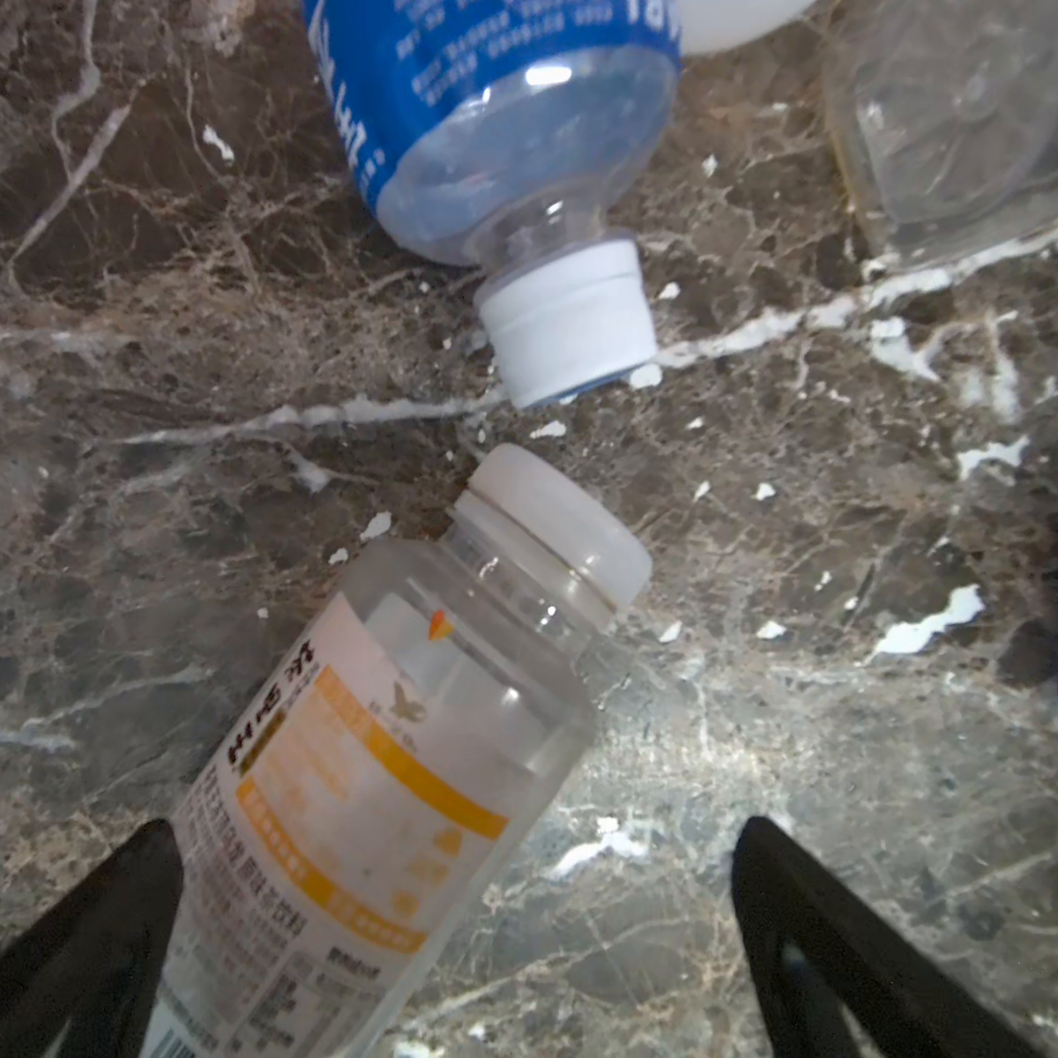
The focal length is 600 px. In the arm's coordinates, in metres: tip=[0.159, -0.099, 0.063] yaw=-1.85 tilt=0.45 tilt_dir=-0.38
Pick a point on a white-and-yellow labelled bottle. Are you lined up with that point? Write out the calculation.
White-and-yellow labelled bottle: at (382, 761)
Spot straight below the gripper: (445, 850)
Offset right in the image ≈ -0.010 m
Offset up in the image ≈ 0.014 m
Image right, in the arm's axes = (cos(yaw), sin(yaw)) = (cos(-1.85), sin(-1.85)) = (-0.276, -0.961)
Image up, in the arm's axes = (-sin(yaw), cos(yaw)) = (0.961, -0.276)
Move = offset right * image right + offset up * image up = -0.010 * (-0.276, -0.961) + 0.014 * (0.961, -0.276) = (0.016, 0.006) m
Goal = tip + move = (0.159, -0.099) + (0.016, 0.006) = (0.175, -0.093) m
Distance to move = sqrt(0.016^2 + 0.006^2) = 0.017 m
Lined up (within 0.02 m)? 0.017 < 0.02, so yes
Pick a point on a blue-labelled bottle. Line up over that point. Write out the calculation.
Blue-labelled bottle: at (501, 120)
Spot straight below the gripper: (445, 850)
Offset right in the image ≈ 0.009 m
Offset up in the image ≈ 0.108 m
Image right, in the arm's axes = (cos(yaw), sin(yaw)) = (cos(-1.85), sin(-1.85)) = (-0.276, -0.961)
Image up, in the arm's axes = (-sin(yaw), cos(yaw)) = (0.961, -0.276)
Move = offset right * image right + offset up * image up = 0.009 * (-0.276, -0.961) + 0.108 * (0.961, -0.276) = (0.101, -0.038) m
Goal = tip + move = (0.159, -0.099) + (0.101, -0.038) = (0.260, -0.137) m
Distance to move = sqrt(0.101^2 + (-0.038)^2) = 0.108 m
Lined up before the move (within 0.02 m)? 0.108 >= 0.02, so no
